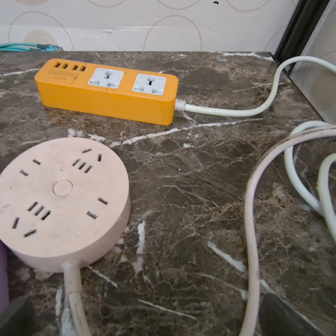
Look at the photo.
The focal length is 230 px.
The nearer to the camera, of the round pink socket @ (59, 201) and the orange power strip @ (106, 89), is the round pink socket.
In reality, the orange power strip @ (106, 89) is 57 millimetres wide.
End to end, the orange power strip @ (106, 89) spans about 156 millimetres.
